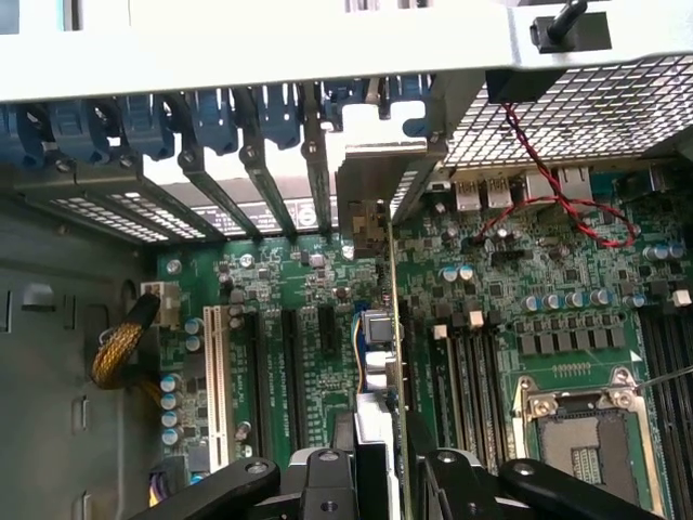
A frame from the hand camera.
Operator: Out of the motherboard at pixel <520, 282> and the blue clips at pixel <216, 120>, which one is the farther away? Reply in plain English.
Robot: Between the blue clips at pixel <216, 120> and the motherboard at pixel <520, 282>, the one that lies farther from the camera is the motherboard.
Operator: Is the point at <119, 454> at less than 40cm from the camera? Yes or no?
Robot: yes
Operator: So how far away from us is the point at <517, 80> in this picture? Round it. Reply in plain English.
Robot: In camera coordinates, the point at <517, 80> has a depth of 11cm.
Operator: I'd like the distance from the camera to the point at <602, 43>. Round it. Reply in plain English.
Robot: The depth of the point at <602, 43> is 10cm.
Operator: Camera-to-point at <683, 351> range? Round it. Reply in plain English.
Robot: The distance from the camera to the point at <683, 351> comes out to 24cm.
